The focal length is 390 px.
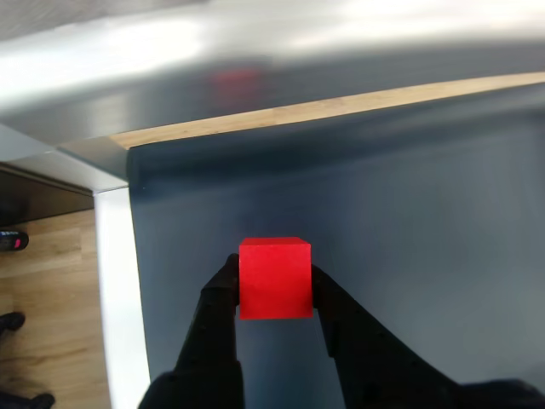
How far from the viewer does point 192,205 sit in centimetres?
21.9

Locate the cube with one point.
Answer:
(274, 277)

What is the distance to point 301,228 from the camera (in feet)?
0.709

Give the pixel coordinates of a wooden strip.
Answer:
(324, 110)
